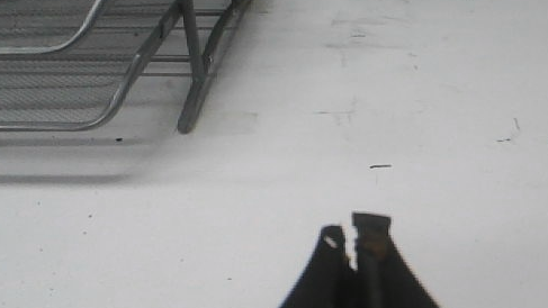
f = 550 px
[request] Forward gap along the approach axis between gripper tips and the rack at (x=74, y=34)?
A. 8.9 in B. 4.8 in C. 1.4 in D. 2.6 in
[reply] A
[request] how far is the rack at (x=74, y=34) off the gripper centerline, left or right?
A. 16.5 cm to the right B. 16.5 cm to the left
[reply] B
